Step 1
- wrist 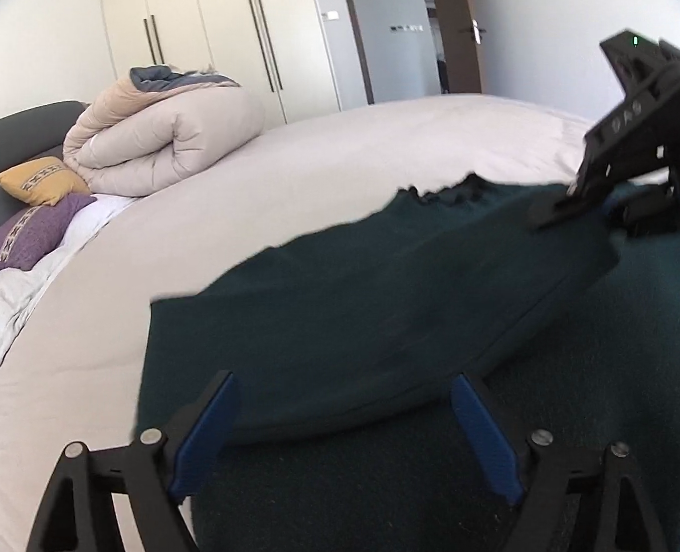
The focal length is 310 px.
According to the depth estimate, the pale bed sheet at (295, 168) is 56.5 cm from the camera.
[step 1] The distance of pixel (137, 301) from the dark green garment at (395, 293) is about 28.6 cm.
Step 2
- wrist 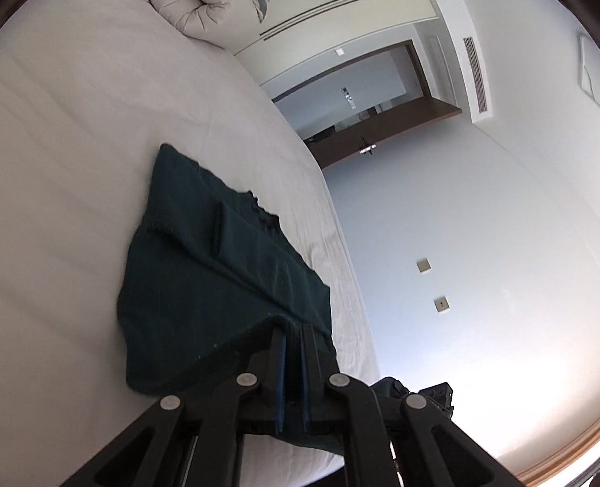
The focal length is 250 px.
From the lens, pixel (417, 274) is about 175.9 cm away.
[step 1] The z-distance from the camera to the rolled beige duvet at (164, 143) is 78.2 cm.
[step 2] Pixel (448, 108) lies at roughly 215.0 cm from the camera.
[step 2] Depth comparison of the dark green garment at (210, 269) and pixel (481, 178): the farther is pixel (481, 178).
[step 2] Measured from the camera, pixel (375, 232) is 210.1 cm away.
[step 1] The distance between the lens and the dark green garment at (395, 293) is 19.3 cm.
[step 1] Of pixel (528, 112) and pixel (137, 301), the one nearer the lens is pixel (137, 301).
